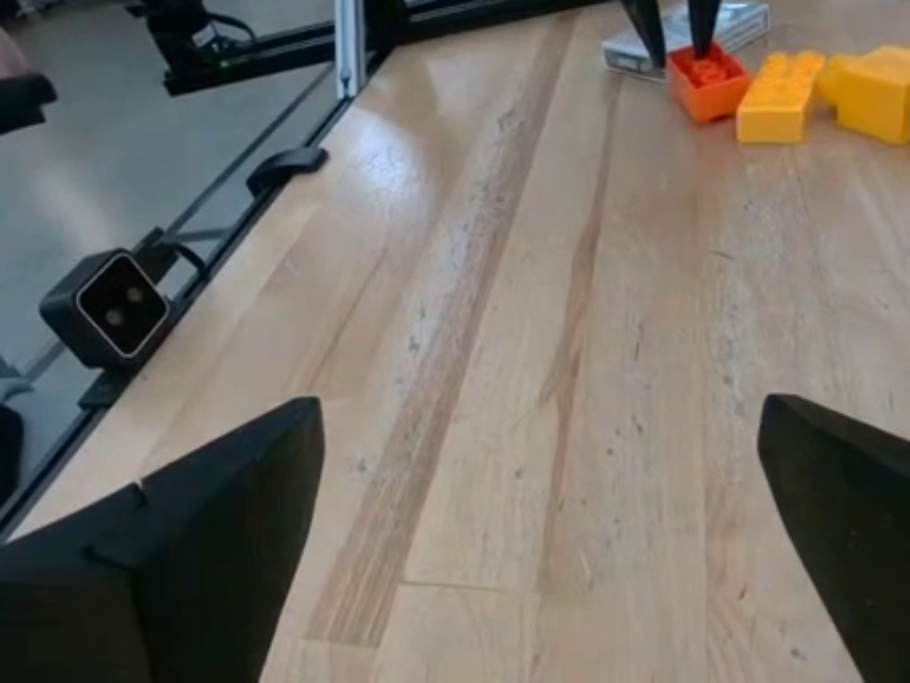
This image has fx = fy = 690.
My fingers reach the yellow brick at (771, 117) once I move fourteen centimetres to the right, two centimetres up and twenty-six centimetres forward.
